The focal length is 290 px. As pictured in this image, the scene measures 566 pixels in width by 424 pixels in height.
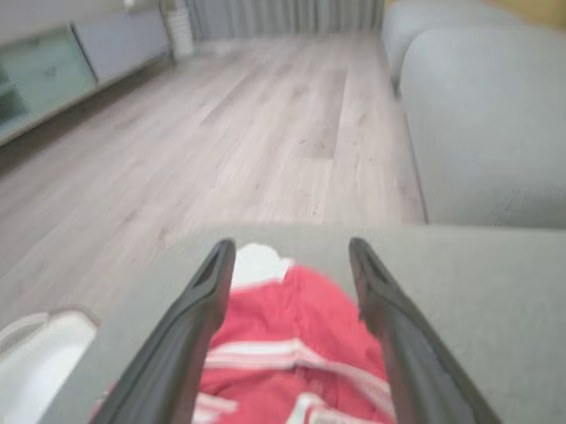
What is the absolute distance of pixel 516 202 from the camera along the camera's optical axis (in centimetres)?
41.7

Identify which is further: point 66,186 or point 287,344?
point 66,186

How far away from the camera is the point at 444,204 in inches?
23.46

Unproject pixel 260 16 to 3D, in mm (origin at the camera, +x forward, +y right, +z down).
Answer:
(3098, -239, -2070)

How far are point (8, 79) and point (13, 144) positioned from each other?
468mm

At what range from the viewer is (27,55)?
1.379m

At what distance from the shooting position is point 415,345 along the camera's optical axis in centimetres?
6.2

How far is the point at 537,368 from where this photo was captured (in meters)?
0.182

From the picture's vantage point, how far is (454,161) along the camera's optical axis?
0.581 metres

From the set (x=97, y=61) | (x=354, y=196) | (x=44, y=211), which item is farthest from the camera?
(x=97, y=61)

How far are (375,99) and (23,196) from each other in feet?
5.629

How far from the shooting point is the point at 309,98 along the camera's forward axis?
166.3cm

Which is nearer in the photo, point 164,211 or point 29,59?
point 164,211

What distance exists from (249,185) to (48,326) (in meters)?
0.716

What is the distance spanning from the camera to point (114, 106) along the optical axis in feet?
6.303

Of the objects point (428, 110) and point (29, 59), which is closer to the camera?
point (428, 110)

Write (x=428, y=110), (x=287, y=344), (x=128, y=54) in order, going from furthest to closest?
1. (x=128, y=54)
2. (x=428, y=110)
3. (x=287, y=344)

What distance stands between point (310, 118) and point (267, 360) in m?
1.401

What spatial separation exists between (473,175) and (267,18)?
10.852 feet

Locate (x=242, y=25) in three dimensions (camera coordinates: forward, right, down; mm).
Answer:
(3184, -437, -2028)

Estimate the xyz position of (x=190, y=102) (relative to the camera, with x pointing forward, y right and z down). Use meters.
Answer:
(1.818, -0.570, -0.681)

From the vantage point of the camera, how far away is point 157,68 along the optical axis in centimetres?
255.4

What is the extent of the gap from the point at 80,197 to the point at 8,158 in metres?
0.750
